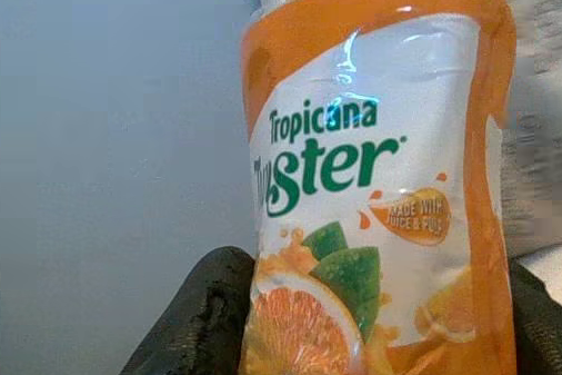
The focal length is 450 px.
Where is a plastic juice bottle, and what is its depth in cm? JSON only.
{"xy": [379, 364], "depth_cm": 6.2}
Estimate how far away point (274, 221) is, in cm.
7.1
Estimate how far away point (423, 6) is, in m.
0.067
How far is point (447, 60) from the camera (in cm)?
6.7
